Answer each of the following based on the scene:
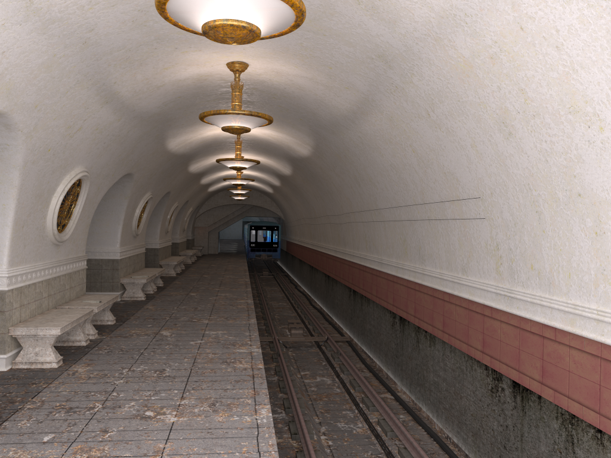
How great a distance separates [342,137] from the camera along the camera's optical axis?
928cm

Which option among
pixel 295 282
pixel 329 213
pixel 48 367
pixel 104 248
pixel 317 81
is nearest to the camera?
pixel 48 367

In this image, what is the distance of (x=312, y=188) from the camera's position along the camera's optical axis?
16.1 meters

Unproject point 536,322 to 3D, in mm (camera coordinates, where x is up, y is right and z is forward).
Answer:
(-879, 2177, 4982)

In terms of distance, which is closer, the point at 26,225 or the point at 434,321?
the point at 26,225

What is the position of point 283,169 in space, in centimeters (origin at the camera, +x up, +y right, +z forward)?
(193, -73, 1724)

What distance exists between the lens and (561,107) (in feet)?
12.8

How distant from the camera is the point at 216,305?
39.3 ft

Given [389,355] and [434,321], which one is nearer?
[434,321]

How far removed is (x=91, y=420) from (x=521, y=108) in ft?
15.3

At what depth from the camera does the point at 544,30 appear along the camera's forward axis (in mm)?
3533

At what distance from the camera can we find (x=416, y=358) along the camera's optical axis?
8.64 metres

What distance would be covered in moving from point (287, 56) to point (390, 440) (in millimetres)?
5202

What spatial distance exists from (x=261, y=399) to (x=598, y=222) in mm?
3586

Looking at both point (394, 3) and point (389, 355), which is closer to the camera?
point (394, 3)

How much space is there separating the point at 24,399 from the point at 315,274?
15349 mm

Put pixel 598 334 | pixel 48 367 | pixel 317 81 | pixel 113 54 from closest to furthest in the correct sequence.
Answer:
pixel 598 334, pixel 113 54, pixel 48 367, pixel 317 81

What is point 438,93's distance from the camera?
535cm

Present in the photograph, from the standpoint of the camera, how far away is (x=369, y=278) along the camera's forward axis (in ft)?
37.7

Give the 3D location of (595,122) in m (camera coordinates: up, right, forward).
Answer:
(0.74, 2.00, 3.66)

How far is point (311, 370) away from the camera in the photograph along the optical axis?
10889 millimetres

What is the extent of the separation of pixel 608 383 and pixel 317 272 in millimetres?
16026

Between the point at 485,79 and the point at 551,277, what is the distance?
184cm
